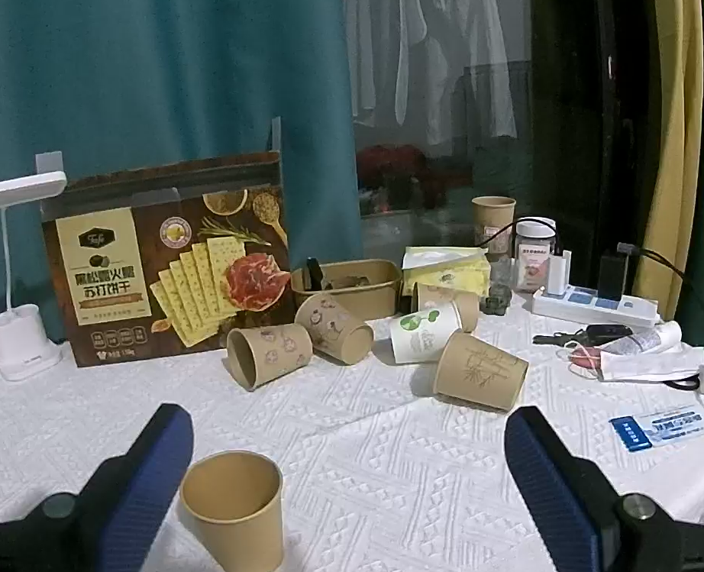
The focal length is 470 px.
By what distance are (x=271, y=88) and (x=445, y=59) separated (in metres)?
0.85

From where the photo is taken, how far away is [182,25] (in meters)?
0.60

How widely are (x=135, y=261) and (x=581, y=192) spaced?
3.699ft

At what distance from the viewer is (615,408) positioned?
0.44 metres

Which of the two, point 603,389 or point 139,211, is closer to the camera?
point 603,389

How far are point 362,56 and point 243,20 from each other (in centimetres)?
58.6

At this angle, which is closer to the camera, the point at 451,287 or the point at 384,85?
the point at 451,287

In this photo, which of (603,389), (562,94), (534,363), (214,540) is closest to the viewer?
(214,540)

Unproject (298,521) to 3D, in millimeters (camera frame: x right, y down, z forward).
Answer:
(-44, 196, 353)

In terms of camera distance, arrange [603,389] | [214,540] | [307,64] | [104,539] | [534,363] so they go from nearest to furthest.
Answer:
[104,539] → [214,540] → [603,389] → [534,363] → [307,64]

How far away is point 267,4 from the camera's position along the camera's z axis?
0.58m

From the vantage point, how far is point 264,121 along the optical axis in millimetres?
676

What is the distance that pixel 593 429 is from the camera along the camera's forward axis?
418 mm

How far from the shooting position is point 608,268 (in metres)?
0.62

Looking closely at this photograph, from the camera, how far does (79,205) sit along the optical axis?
0.53 metres

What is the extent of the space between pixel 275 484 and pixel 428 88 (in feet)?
4.07

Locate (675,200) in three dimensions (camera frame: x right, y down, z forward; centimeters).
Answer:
(73.7, -19.3, 87.0)

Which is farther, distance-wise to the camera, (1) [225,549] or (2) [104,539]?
(1) [225,549]

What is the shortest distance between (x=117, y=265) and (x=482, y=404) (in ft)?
1.59

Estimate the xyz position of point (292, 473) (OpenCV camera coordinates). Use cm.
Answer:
(-5.5, 17.4, 40.9)

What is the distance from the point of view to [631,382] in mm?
477

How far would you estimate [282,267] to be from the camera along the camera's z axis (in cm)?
63.7

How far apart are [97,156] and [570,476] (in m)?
0.72
